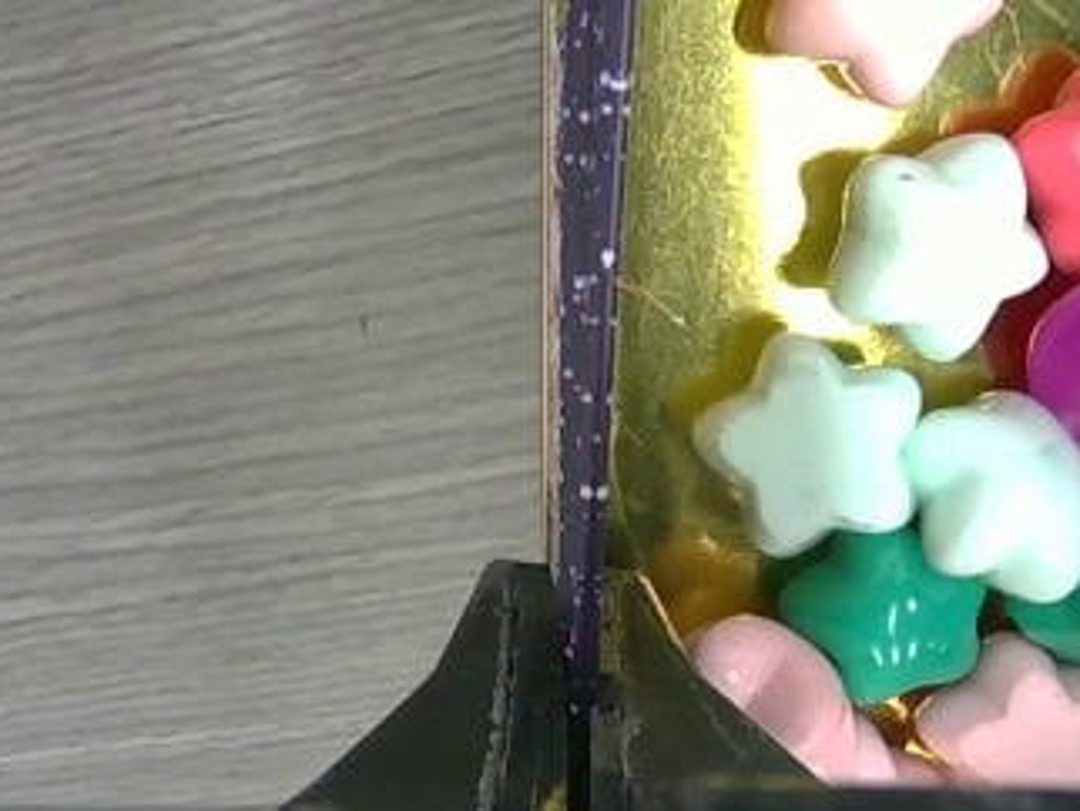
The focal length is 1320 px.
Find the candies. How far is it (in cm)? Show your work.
Position in the image: (937, 246)
Edge pixels: (831, 277), (1034, 231)
Apparent size = √((1034 − 831)² + (277 − 231)²) = 208 px
Physical size ≈ 2.4 cm
Depth = focal length × physical size / apparent size = 1320 × 2.4 / 208 = 15.2 cm
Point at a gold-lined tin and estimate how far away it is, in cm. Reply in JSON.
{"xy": [608, 129], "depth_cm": 9.6}
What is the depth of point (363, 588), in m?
0.202
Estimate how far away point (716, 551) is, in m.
0.175
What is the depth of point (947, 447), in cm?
15.6
